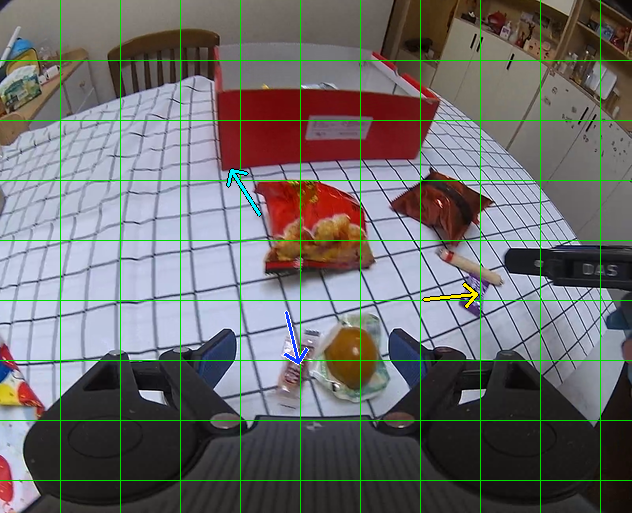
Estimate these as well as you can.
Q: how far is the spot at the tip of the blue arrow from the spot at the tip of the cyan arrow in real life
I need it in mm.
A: They're about 242 millimeters apart.
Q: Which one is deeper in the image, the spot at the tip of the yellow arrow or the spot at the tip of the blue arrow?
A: the spot at the tip of the yellow arrow
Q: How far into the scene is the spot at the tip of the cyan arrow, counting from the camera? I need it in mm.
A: I'd say 336 millimeters.
